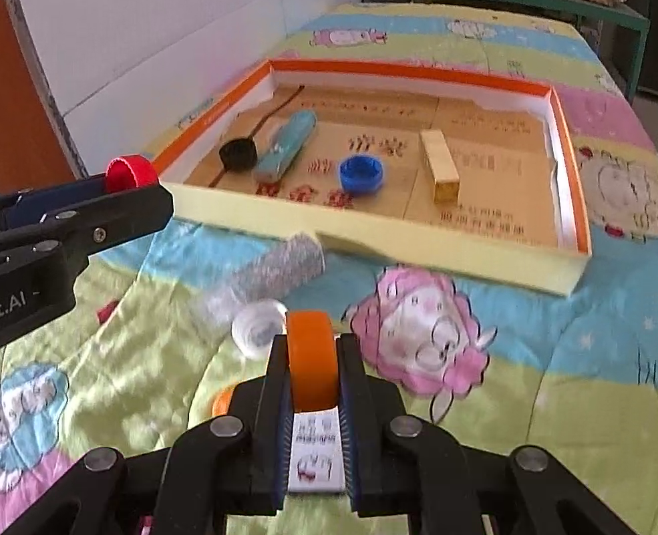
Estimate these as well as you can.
[INFO] the red cap near (x=130, y=173) depth from viewpoint: 15.1 centimetres
[INFO] larger camera distance the small white card box near (x=317, y=452) or the orange cap near (x=312, y=359): the small white card box
[INFO] range to the surface at (x=522, y=67): 43.5 centimetres
[INFO] est. distance the small white card box near (x=317, y=452) to the red cap near (x=130, y=173): 13.8 centimetres
[INFO] sensor-to-surface at (x=592, y=77) distance: 41.9 centimetres
[INFO] depth at the surface at (x=16, y=206): 13.0 centimetres
